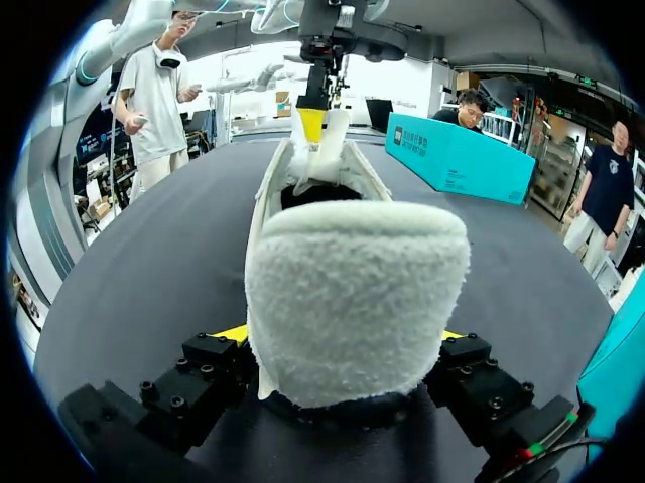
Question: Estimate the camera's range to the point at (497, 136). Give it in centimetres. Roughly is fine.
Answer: Maybe 227 cm.

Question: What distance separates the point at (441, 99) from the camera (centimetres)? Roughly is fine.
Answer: Approximately 345 cm.

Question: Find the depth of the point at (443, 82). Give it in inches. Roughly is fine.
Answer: It's 126 in away.

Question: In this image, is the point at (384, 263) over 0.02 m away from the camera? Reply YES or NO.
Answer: YES

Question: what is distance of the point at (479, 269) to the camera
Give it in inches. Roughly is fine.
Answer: The point at (479, 269) sits about 8 in away.

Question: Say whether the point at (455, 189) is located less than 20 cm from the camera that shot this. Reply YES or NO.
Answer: NO

